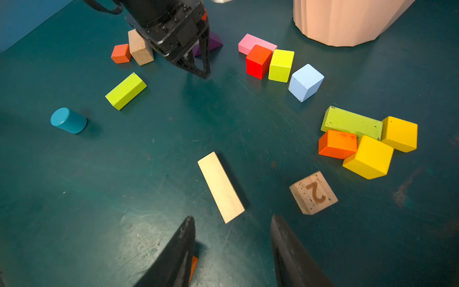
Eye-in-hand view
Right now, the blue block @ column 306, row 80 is twenty centimetres from the gripper tips.
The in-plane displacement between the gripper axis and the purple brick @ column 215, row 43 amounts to three centimetres left and ten centimetres up.
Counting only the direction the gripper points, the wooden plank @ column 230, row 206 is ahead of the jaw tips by six centimetres.
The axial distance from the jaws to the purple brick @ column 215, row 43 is twenty-seven centimetres.
